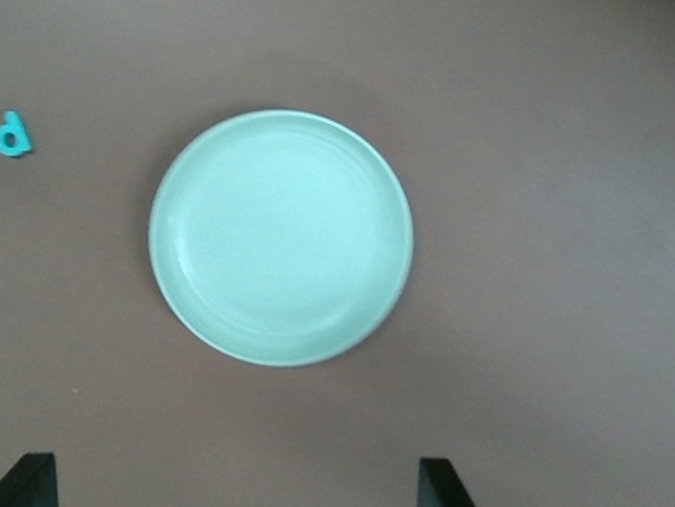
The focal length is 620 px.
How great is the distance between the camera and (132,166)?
1.536 feet

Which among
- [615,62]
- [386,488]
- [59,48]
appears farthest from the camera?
[386,488]

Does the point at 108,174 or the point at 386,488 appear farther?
the point at 386,488

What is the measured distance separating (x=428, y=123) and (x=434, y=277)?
0.406 ft

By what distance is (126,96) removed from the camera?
0.456m

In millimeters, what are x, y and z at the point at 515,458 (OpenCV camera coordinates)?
(154, 179, 551)

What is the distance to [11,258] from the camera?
1.555 feet

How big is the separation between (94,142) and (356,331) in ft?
0.832

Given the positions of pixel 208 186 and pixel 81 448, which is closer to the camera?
pixel 208 186

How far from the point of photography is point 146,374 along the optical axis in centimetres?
50.5

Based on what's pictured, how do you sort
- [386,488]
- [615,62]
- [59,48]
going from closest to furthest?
[59,48]
[615,62]
[386,488]

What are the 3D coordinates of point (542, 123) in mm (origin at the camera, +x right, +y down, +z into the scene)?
(158, -102, 492)

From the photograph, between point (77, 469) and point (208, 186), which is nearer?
point (208, 186)

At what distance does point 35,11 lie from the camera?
437 mm

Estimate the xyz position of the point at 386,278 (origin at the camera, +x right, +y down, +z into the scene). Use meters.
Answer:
(0.038, 0.020, 0.490)

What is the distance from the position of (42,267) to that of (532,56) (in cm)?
42.0

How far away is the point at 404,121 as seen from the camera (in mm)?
481

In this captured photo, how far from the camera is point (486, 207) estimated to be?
50.2 centimetres

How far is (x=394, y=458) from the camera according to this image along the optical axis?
54.1 centimetres

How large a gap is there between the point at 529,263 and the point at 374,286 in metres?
0.130

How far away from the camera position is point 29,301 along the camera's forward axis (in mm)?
483

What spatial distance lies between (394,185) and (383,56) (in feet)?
0.325

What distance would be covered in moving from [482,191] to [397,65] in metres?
0.119
